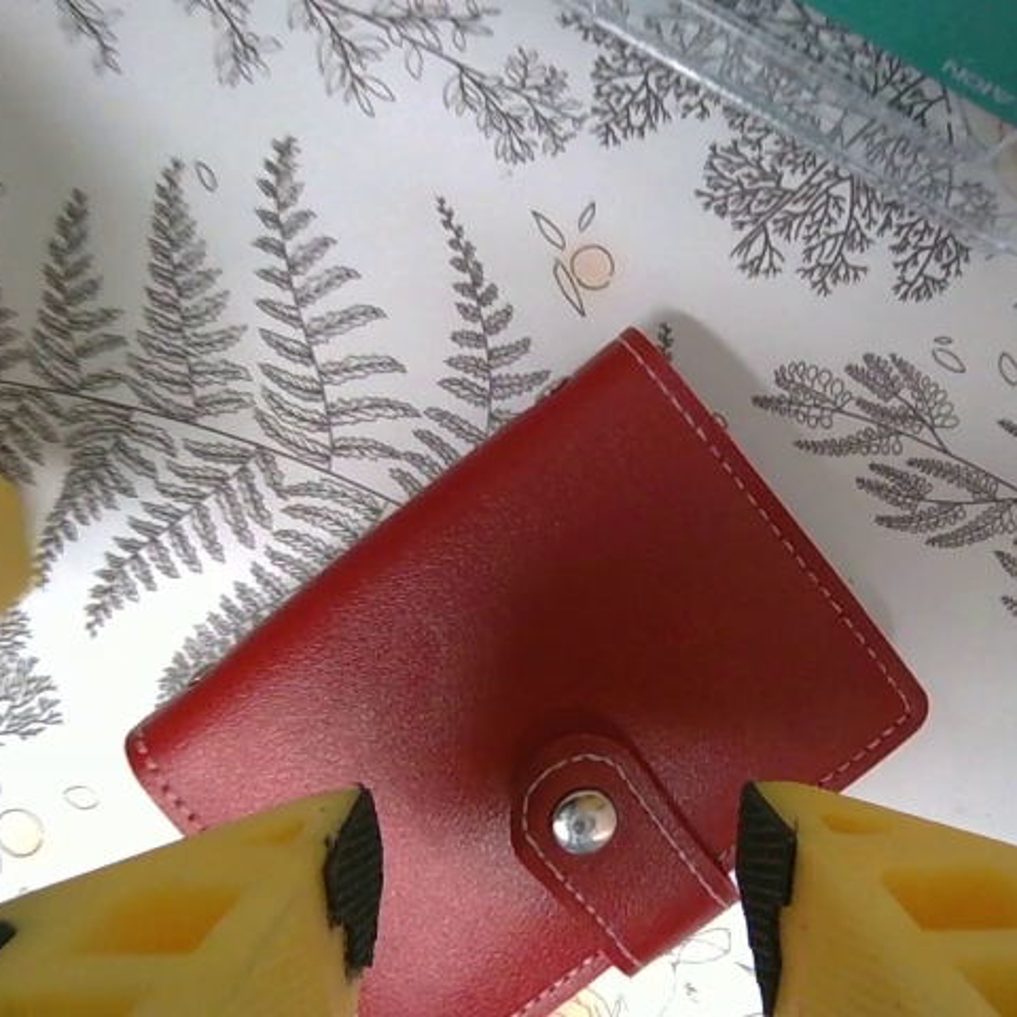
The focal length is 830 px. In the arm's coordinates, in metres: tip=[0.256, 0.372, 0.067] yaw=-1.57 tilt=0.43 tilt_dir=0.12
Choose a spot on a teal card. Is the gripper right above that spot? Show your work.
Teal card: at (1011, 32)
Spot straight below the gripper: (568, 747)
Error right in the picture ≈ 0.065 m
Error up in the picture ≈ 0.103 m
Picture right, in the arm's axes = (cos(yaw), sin(yaw)) = (cos(-1.57), sin(-1.57)) = (0.001, -1.000)
Picture up, in the arm's axes = (-sin(yaw), cos(yaw)) = (1.000, 0.001)
Move = error right · picture right + error up · picture up = 0.065 · (0.001, -1.000) + 0.103 · (1.000, 0.001) = (0.103, -0.065) m
New position = tip + move = (0.256, 0.372) + (0.103, -0.065) = (0.359, 0.307) m
Length of the move = √(0.103² + (-0.065)²) = 0.122 m
Lined up (within 0.02 m)? 0.122 ≥ 0.02, so no
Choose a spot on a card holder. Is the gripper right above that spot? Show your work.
Card holder: at (503, 638)
Spot straight below the gripper: (568, 747)
Error right in the picture ≈ -0.010 m
Error up in the picture ≈ 0.015 m
Picture right, in the arm's axes = (cos(yaw), sin(yaw)) = (cos(-1.57), sin(-1.57)) = (0.001, -1.000)
Picture up, in the arm's axes = (-sin(yaw), cos(yaw)) = (1.000, 0.001)
Move = error right · picture right + error up · picture up = -0.010 · (0.001, -1.000) + 0.015 · (1.000, 0.001) = (0.015, 0.010) m
New position = tip + move = (0.256, 0.372) + (0.015, 0.010) = (0.271, 0.382) m
Length of the move = √(0.015² + 0.010²) = 0.018 m
Lined up (within 0.02 m)? 0.018 < 0.02, so yes
